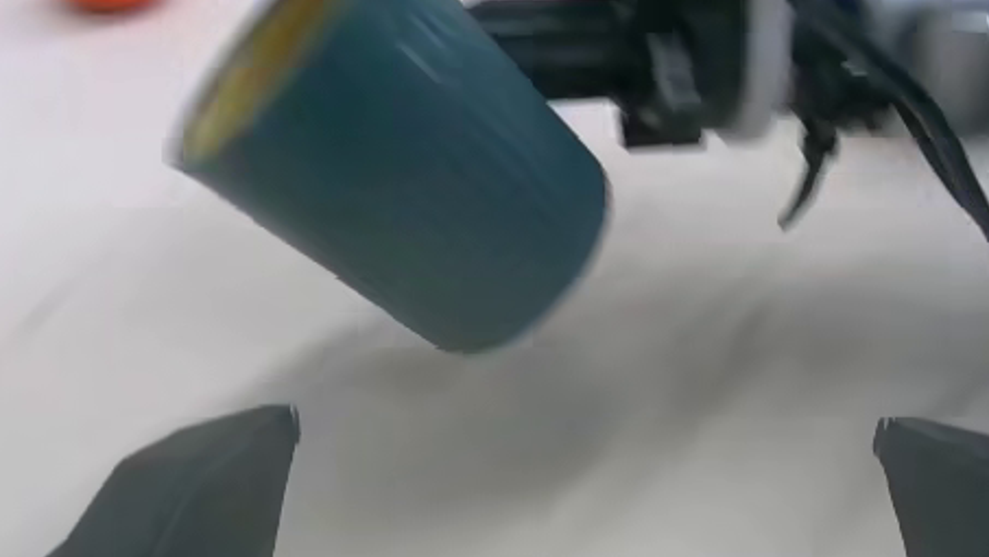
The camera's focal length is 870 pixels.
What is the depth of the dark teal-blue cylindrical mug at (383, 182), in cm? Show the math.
Actual size ≈ 7.5 cm
Edge pixels: (316, 260), (500, 50)
Size in the image = √((500 - 316)² + (260 - 50)²) = 279 px
Distance = focal length × actual size / size in the image = 870 × 7.5 / 279 = 23.4 cm
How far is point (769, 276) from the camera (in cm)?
35.4
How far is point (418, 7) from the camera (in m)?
0.21
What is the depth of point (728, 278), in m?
0.35
